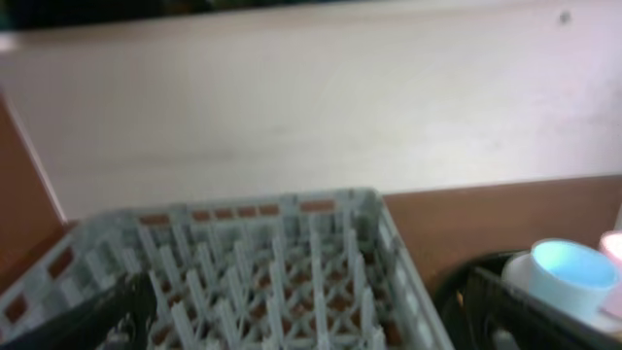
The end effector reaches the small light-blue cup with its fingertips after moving 27.9 centimeters to the right, 19.6 centimeters down and 19.1 centimeters forward.
